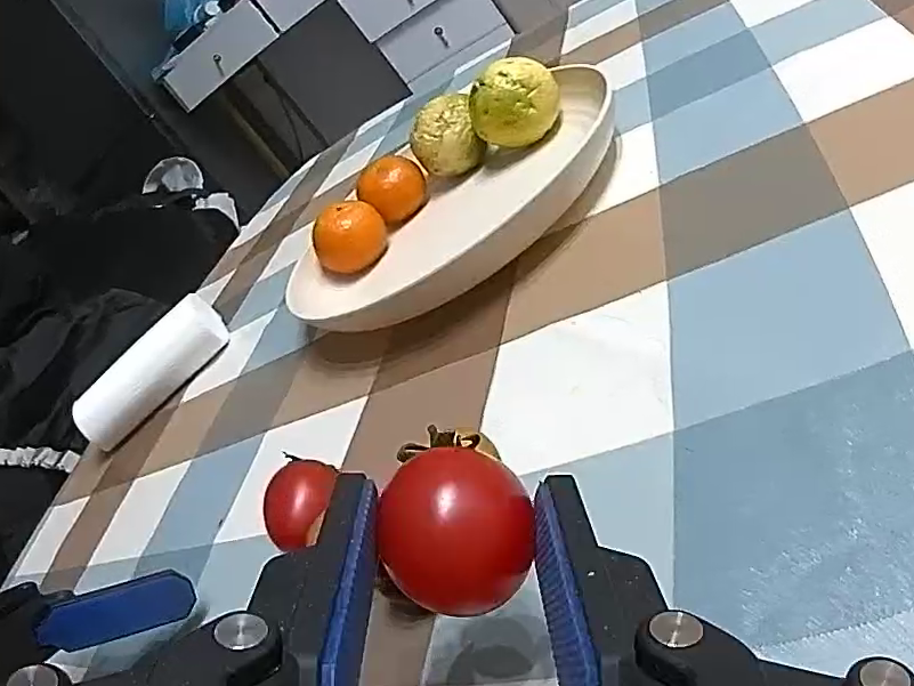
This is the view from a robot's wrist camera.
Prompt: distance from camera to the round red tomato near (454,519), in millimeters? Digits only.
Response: 115

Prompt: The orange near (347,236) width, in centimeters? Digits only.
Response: 4.3

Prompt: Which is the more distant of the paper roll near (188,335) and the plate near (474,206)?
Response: paper roll

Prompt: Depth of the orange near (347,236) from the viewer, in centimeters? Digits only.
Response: 39.6

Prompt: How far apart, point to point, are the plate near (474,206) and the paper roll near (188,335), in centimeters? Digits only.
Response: 22.7

